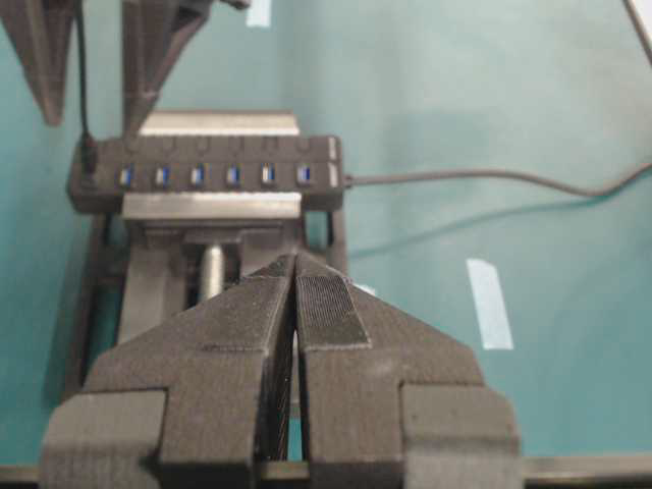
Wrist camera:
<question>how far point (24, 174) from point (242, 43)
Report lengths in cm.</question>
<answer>roughly 19.4 centimetres</answer>
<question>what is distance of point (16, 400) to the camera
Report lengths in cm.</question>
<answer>roughly 35.1 centimetres</answer>
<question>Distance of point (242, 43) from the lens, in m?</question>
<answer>roughly 0.513 metres</answer>
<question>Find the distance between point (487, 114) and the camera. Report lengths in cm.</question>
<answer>roughly 48.2 centimetres</answer>
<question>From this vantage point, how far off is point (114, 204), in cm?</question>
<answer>roughly 37.3 centimetres</answer>
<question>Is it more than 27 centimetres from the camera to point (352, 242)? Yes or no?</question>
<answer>yes</answer>
